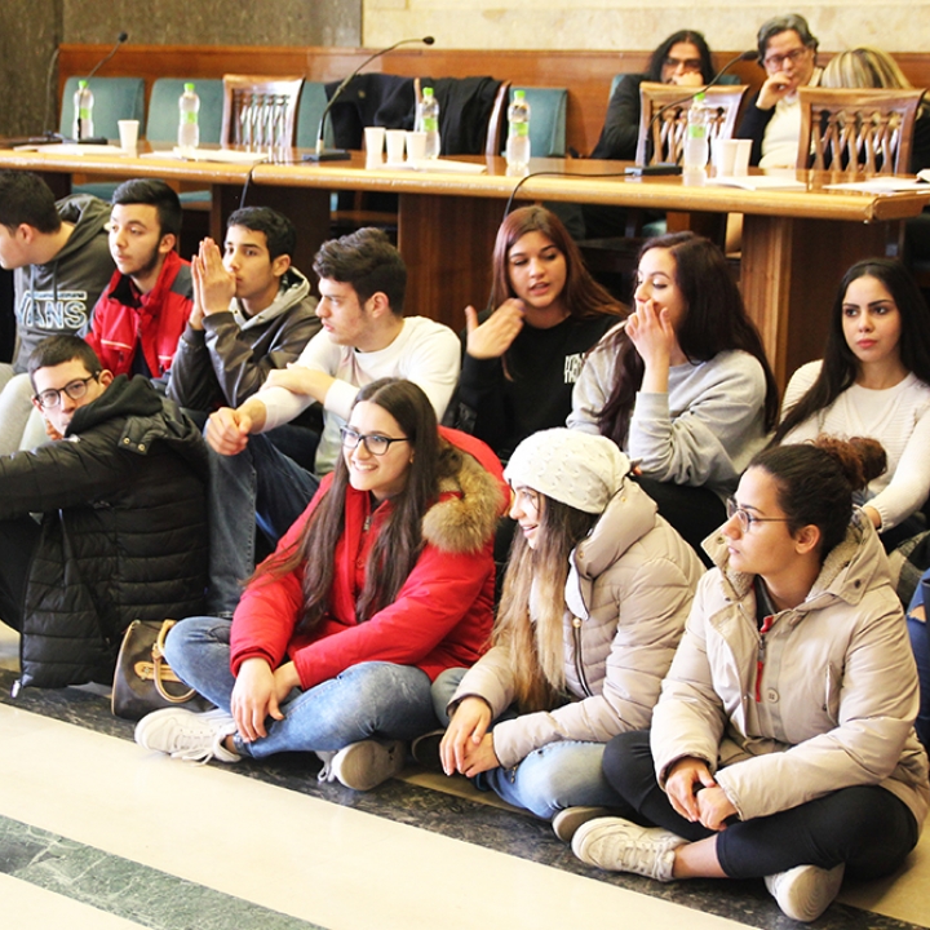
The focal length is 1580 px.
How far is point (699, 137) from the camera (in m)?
4.28
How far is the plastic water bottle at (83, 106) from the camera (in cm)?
618.4
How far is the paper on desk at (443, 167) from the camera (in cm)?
443.4
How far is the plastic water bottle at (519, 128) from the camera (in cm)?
479.3
